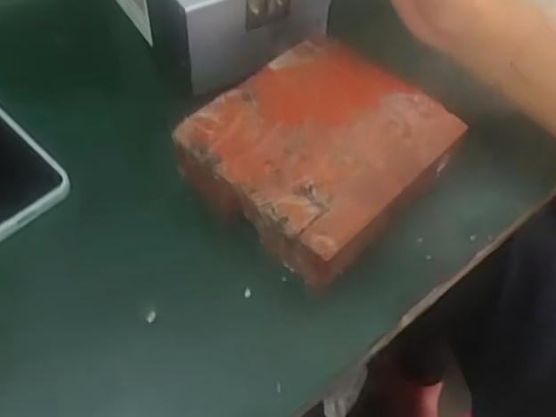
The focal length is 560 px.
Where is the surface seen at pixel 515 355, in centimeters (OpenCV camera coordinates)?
(20.2, 12.5, 48.0)

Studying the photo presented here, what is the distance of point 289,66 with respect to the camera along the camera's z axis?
1.240 feet

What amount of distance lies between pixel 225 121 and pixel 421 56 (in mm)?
153

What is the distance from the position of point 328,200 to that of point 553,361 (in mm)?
287

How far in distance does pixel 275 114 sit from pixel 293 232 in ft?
0.283

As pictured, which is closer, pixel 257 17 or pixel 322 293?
pixel 322 293

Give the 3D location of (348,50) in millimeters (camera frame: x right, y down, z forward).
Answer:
(52, -116, 411)

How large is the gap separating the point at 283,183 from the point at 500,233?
0.147 m

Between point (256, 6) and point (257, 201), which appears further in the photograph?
point (256, 6)

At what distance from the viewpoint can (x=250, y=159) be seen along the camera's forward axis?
33.4cm

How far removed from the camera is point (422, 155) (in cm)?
34.5

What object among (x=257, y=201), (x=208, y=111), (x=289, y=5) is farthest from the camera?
(x=289, y=5)

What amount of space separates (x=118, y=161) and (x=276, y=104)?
11.2cm

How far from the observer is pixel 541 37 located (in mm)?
374

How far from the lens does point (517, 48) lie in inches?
14.77

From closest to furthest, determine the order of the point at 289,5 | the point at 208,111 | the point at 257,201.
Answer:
the point at 257,201
the point at 208,111
the point at 289,5

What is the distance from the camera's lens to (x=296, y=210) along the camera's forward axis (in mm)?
317

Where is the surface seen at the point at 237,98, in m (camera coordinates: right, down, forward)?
(-0.026, -0.071, 0.362)

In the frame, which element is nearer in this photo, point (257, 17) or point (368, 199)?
point (368, 199)

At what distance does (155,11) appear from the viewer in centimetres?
38.7

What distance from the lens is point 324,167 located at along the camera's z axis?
33.2cm

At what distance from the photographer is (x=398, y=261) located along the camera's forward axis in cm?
35.0

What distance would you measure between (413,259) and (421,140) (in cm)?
7.5
